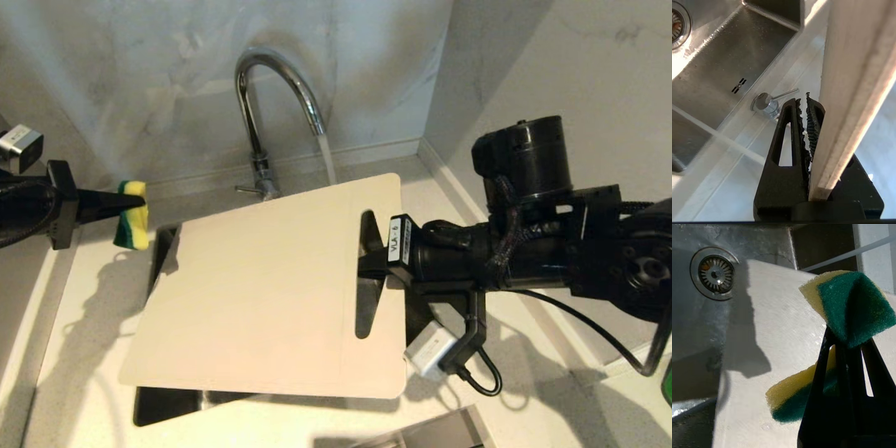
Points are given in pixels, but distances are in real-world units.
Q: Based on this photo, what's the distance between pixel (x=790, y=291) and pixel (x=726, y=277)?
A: 15 in
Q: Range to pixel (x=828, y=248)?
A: 22 in
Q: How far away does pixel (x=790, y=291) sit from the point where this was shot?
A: 8 in
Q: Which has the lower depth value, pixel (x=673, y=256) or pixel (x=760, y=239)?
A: Pixel (x=673, y=256)
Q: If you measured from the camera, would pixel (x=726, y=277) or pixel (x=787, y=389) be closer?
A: Pixel (x=787, y=389)
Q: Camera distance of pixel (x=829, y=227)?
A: 22 in
